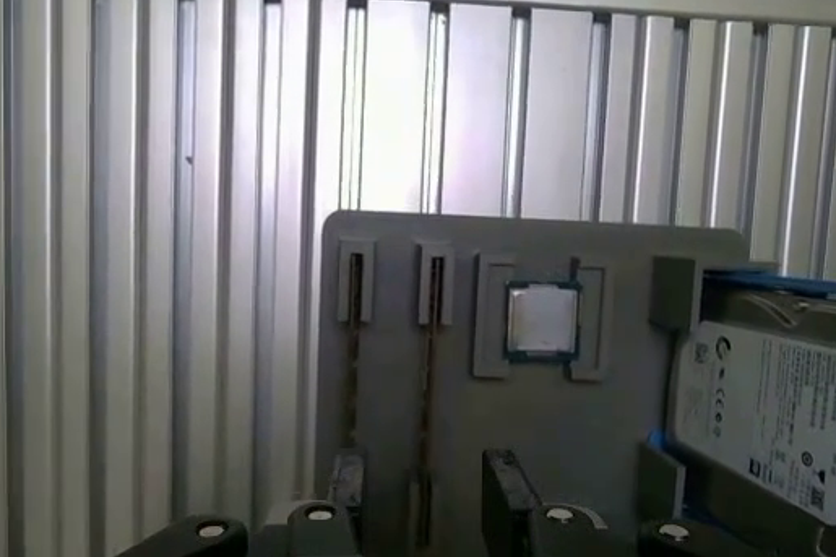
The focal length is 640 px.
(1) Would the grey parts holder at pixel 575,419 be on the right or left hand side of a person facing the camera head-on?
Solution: Left
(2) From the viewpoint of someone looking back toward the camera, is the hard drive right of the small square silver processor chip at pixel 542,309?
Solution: No
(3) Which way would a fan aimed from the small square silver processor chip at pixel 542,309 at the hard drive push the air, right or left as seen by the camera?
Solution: Right
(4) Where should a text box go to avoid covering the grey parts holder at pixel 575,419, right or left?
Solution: Left
